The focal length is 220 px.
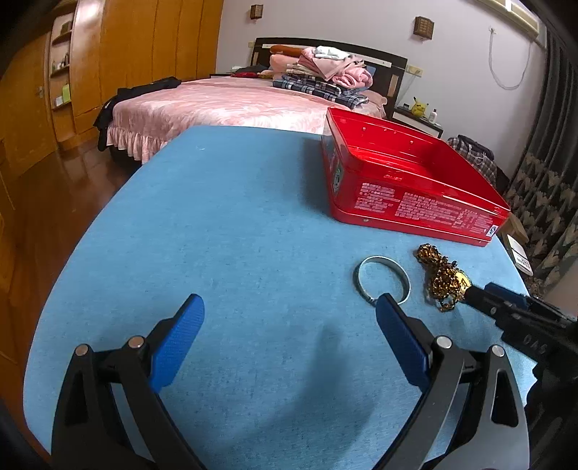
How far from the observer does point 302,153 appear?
0.328m

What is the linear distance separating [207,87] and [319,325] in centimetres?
157.7

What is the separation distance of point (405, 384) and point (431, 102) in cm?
250.8

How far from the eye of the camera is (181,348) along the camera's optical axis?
3.08 inches

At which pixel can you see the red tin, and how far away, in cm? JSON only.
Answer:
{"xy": [415, 203], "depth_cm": 19.0}

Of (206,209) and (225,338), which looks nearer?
(225,338)

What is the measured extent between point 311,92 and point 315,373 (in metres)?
1.456

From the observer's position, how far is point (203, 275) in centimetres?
15.2

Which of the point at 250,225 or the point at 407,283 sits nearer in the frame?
the point at 407,283

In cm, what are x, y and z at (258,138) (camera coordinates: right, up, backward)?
(-5.7, 17.3, -35.8)

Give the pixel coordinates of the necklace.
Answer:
(443, 282)

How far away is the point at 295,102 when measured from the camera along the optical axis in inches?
35.94

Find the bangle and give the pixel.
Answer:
[405, 286]

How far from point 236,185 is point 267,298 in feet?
0.470

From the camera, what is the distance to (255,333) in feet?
0.418

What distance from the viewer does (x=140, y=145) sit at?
2.821ft

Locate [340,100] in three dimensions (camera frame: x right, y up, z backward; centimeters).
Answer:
(29.7, 82.8, -114.0)

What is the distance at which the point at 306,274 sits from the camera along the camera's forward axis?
0.166 meters

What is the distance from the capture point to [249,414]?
9.0cm

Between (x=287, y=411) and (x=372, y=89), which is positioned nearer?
(x=287, y=411)

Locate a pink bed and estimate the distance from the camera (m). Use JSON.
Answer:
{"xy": [224, 105], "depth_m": 0.681}
